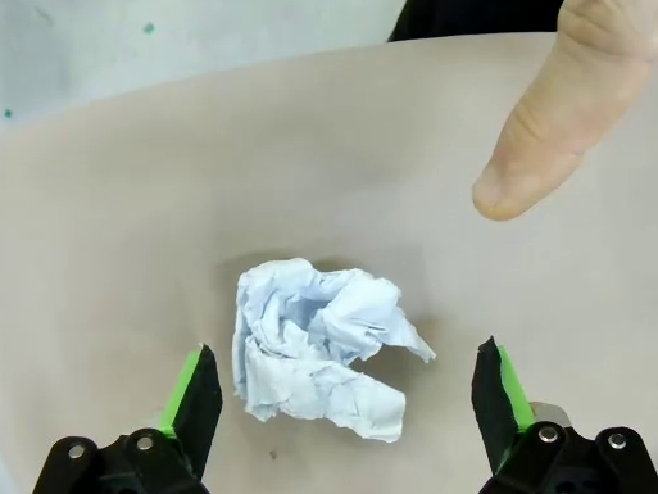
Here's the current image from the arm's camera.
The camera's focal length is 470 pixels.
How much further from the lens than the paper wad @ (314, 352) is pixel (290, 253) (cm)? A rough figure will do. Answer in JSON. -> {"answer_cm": 3}
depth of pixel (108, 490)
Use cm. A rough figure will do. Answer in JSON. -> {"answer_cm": 9}
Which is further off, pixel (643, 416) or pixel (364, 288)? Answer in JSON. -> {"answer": "pixel (643, 416)"}
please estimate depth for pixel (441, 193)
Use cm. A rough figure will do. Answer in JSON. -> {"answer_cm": 17}
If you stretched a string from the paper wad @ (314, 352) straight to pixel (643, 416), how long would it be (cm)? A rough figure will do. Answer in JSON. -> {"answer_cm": 18}
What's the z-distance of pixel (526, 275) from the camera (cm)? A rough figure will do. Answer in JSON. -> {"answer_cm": 17}
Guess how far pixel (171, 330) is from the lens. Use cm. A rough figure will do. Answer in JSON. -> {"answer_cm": 16}
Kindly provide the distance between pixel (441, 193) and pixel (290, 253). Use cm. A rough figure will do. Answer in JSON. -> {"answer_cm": 6}
